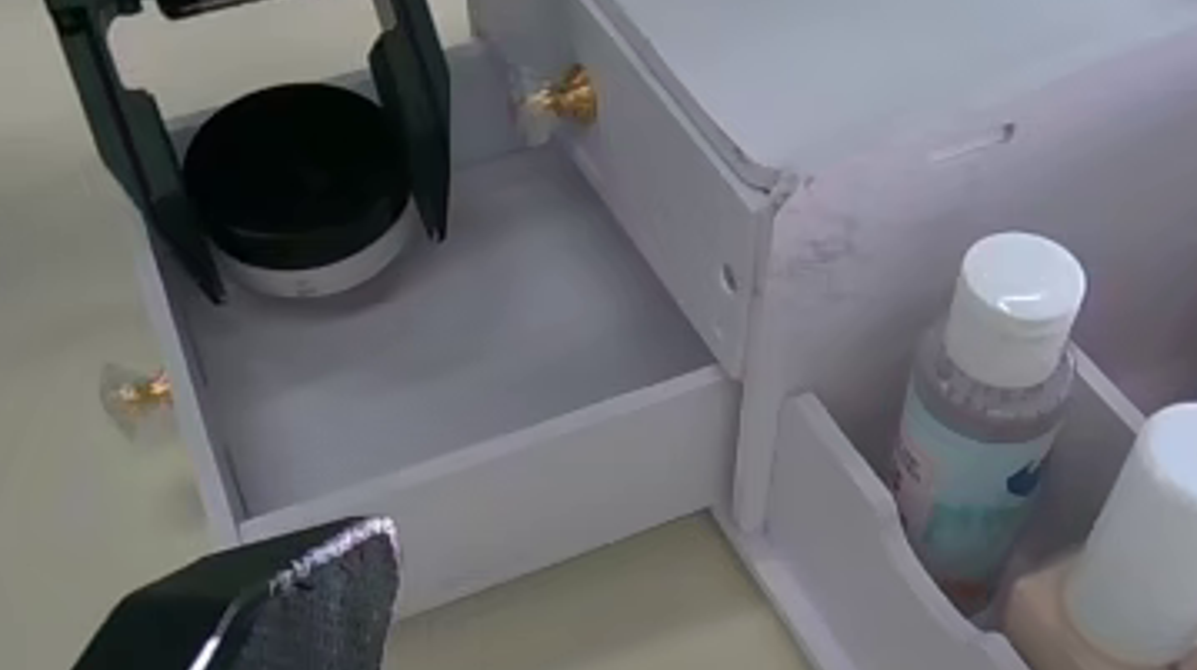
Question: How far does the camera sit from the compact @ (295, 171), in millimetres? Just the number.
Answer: 332

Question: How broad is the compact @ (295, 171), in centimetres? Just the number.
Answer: 5.2

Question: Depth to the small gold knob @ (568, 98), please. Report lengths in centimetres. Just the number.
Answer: 29.5

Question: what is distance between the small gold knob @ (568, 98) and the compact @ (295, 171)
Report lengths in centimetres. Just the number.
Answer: 8.3

